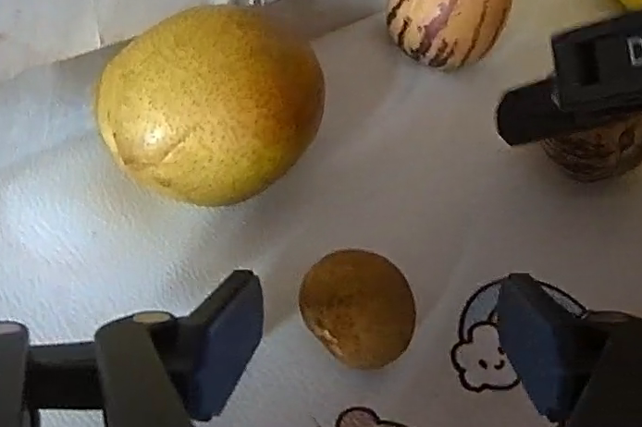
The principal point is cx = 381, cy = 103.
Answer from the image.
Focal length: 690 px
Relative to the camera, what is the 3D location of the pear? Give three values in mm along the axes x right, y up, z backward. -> (-40, 3, -161)
